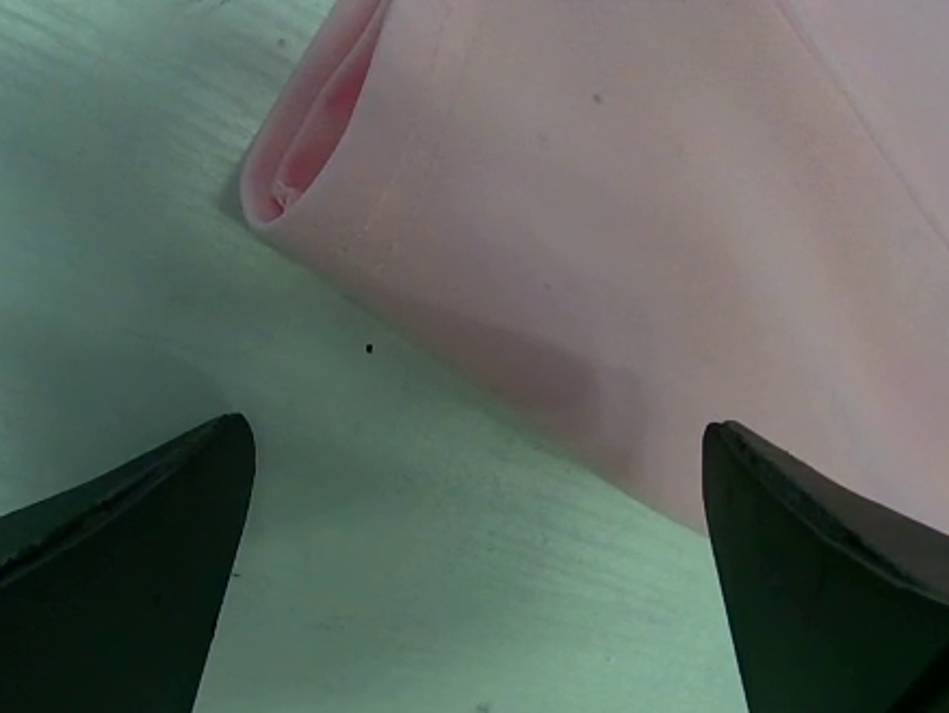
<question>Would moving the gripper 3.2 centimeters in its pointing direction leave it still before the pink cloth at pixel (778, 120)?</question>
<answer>yes</answer>
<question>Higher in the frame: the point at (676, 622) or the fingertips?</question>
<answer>the fingertips</answer>
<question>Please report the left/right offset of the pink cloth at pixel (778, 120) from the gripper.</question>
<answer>right: 6.1 centimeters</answer>
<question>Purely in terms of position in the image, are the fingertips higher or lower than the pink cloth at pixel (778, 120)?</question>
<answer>lower</answer>
